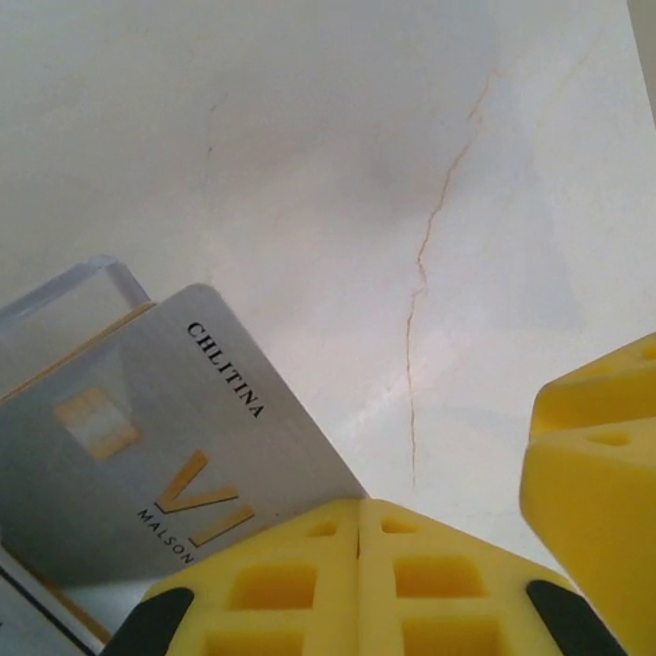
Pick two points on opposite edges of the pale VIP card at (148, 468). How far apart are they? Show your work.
Actual size ≈ 4.9 cm
Endpoints: (12, 553), (284, 384)
Apparent size = √((284 − 12)² + (553 − 384)²) = 320 px
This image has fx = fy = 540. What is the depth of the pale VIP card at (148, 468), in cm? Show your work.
Depth = focal length × actual size / apparent size = 540 × 4.9 / 320 = 8.3 cm
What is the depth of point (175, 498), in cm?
8.6
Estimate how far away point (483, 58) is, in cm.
24.4
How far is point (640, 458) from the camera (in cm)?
7.1
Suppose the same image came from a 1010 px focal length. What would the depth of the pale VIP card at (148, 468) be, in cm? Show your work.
Depth = focal length × actual size / apparent size = 1010 × 4.9 / 320 = 15.5 cm
